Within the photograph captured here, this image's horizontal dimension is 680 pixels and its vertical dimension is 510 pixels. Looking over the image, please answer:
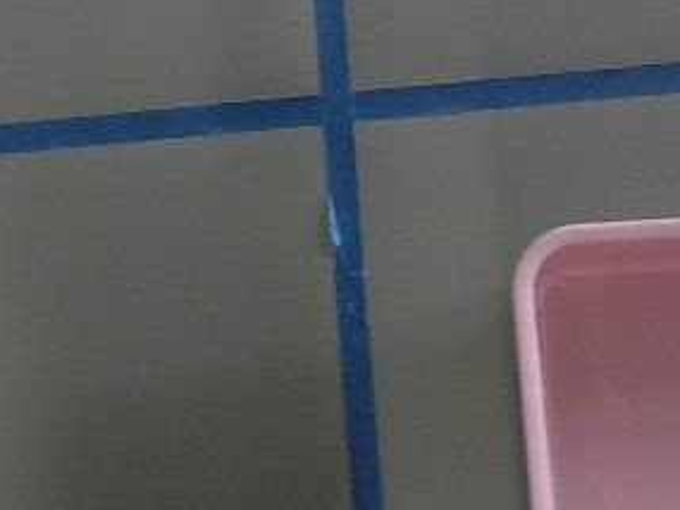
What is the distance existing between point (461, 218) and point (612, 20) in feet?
0.27

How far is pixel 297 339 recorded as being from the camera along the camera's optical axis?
360 mm

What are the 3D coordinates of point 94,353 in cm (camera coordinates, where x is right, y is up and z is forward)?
(-7.9, -3.1, 36.8)

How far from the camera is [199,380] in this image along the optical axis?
36.4cm

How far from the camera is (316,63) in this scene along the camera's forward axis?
361 mm

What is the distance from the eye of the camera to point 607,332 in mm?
346

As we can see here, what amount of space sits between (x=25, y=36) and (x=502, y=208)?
17.0cm

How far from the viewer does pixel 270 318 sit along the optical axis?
361mm

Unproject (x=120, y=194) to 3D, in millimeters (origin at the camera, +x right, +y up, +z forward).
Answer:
(-72, 20, 368)

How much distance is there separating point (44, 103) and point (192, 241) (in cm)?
6.9

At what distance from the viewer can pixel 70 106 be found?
0.37 m

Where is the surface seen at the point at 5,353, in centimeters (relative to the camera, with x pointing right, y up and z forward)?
(-10.8, -3.1, 37.1)

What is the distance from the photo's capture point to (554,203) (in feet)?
1.15

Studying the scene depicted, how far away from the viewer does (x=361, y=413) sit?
35.7cm

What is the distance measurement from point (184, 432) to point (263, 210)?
0.244ft

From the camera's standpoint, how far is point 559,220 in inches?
13.81
